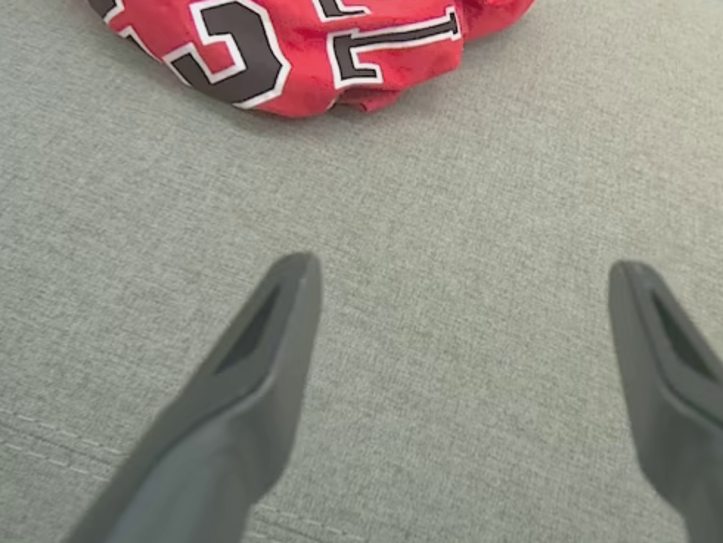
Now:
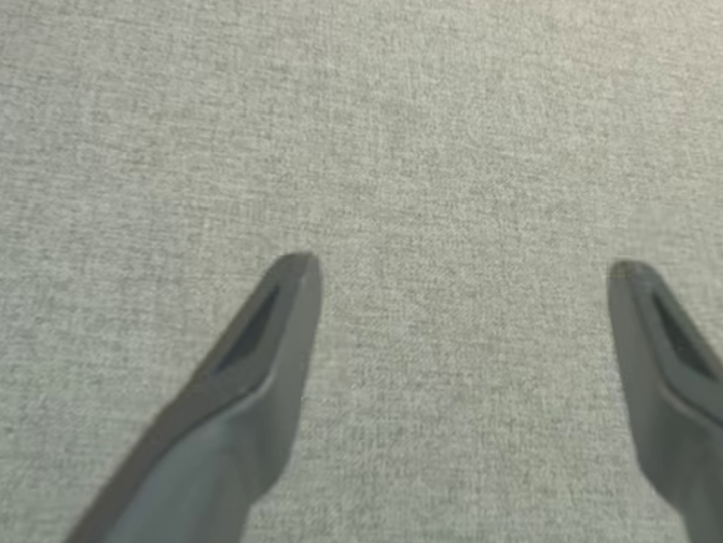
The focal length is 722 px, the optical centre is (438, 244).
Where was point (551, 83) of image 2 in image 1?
out of view
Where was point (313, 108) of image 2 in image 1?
[657, 198]
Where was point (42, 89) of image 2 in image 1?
[513, 154]
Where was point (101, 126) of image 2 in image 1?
[544, 180]
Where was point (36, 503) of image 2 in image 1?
[515, 359]
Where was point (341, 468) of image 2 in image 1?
hidden
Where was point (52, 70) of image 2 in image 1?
[517, 145]
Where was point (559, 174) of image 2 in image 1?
out of view
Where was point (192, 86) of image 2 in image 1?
[590, 170]
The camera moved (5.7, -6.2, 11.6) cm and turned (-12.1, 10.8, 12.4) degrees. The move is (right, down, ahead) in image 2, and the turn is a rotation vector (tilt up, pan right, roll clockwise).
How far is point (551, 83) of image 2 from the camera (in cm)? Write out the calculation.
In image 1: out of view, so can't triangulate
Depth by eye ≈ 22.8 cm
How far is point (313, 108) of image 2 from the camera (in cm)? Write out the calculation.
In image 1: (657, 198)
Lens distortion: small
With the camera's turn undone = (657, 198) rotated by (12.1, -10.8, -12.4) degrees = (490, 14)
Parallax in x = 490 - 313 = 177 px
Pixels from centre = 490 - 438 = 52 px
Depth = (focal length × move right - pixels from centre × move ahead) / parallax = (722 × 5.7 - 52 × 11.6) / 177 = (4115.4 - 603.2) / 177 = 3512.2 / 177 = 19.8 cm
